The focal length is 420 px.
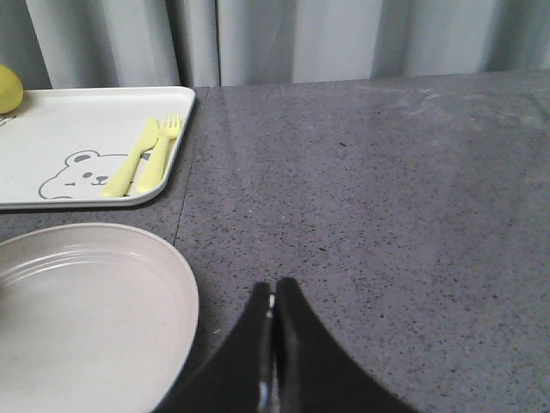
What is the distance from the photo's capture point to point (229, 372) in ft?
0.235

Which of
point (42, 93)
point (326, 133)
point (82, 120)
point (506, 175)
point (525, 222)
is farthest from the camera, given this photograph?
point (42, 93)

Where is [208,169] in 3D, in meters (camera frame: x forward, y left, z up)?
(0.452, 0.068, 0.028)

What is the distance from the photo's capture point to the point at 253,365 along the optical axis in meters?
0.074

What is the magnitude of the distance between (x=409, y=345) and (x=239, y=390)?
9.40 inches

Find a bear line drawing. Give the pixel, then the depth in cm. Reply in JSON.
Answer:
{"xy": [73, 175], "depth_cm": 44.3}

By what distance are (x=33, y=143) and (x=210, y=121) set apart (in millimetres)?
209

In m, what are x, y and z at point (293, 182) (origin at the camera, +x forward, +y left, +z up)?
(0.429, -0.021, 0.014)

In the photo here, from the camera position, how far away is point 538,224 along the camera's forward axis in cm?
37.0

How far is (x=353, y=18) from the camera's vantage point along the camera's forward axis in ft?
2.000

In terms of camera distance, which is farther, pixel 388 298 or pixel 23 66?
pixel 23 66

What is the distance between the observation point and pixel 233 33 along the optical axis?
60.3cm

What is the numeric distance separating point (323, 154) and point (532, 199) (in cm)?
20.6

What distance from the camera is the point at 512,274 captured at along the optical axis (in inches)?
12.69

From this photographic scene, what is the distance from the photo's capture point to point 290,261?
0.339 meters

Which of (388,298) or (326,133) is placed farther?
(326,133)

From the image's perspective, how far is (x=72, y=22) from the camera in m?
0.604

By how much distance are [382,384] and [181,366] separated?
0.391 feet
